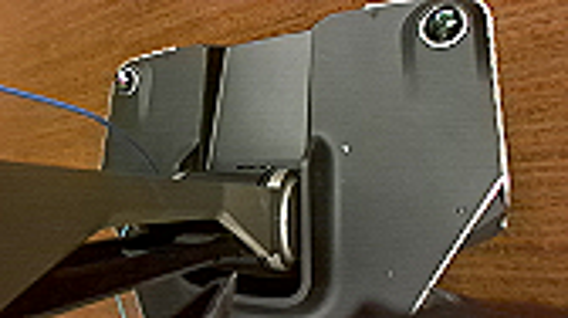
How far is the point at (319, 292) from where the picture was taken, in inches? Roughly 15.0 inches.
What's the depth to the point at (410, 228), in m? Roughly 0.371 meters.
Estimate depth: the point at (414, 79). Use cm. Roughly 40.0 centimeters.
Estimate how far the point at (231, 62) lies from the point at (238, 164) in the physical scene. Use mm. Roughly 196 millimeters.
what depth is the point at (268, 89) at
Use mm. Roughly 516 millimeters.
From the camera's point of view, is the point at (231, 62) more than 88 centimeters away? No.
